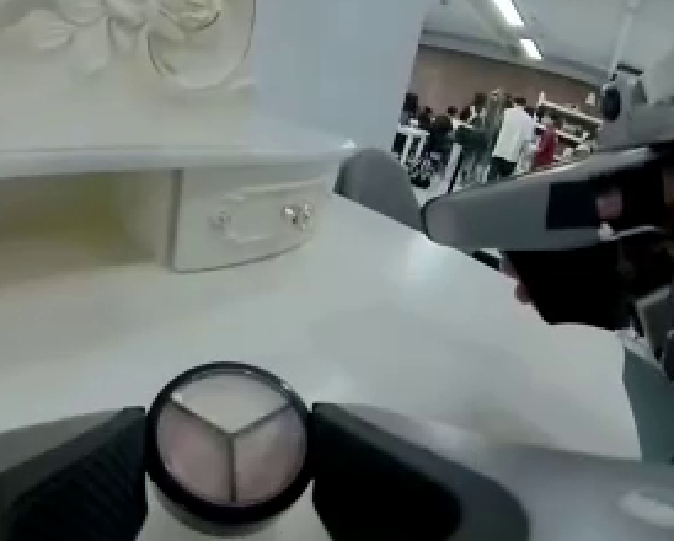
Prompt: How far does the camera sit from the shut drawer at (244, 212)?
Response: About 9.6 inches

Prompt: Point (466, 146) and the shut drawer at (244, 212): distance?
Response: About 127.9 inches

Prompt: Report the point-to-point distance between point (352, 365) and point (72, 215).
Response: About 9.2 inches

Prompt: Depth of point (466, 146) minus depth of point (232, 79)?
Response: About 109.5 inches

